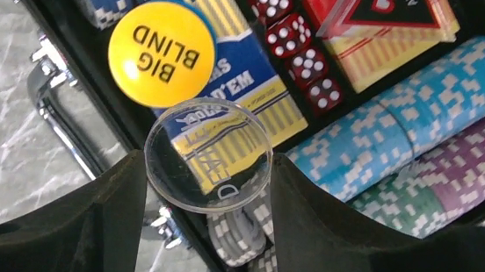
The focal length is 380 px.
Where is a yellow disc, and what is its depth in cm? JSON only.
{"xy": [162, 48], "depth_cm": 18.1}
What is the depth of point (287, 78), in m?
0.21
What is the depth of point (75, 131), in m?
0.22
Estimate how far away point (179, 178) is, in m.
0.15
